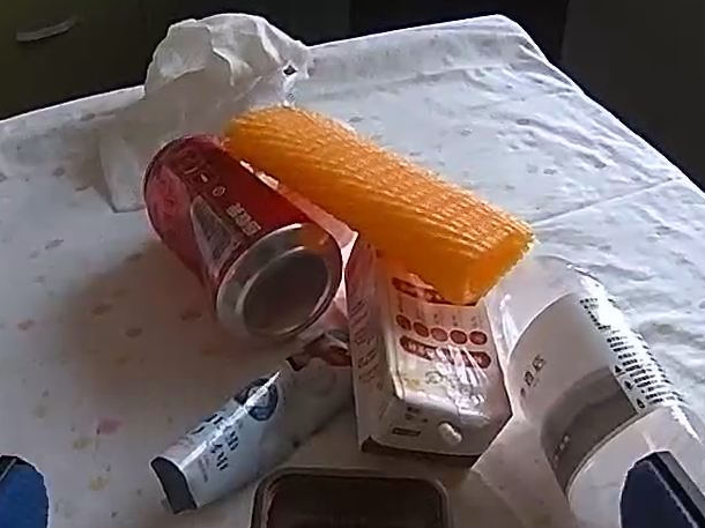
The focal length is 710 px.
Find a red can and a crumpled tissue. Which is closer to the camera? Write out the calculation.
Red can: pixel (246, 239), depth ≈ 29.4 cm
Crumpled tissue: pixel (217, 66), depth ≈ 43.5 cm
Comparison: 29.4 < 43.5
Answer: red can
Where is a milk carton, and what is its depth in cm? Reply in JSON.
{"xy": [425, 366], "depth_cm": 27.0}
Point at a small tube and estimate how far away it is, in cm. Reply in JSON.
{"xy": [229, 441], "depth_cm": 25.6}
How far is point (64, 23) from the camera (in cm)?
145.4
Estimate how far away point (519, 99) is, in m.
0.525
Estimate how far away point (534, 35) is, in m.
1.121
